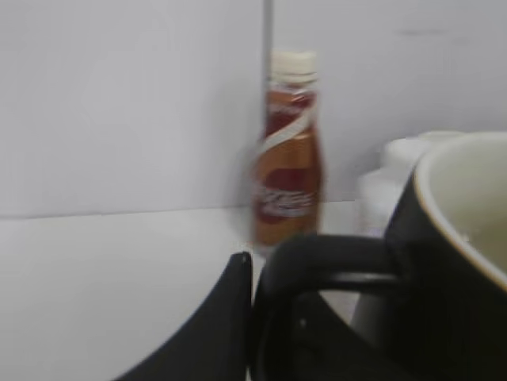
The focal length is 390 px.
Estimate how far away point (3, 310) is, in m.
0.247
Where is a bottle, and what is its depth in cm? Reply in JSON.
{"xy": [287, 172], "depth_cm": 27.6}
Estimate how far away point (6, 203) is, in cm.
33.7
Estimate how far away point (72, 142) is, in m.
0.322
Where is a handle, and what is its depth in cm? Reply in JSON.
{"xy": [306, 263], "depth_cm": 8.0}
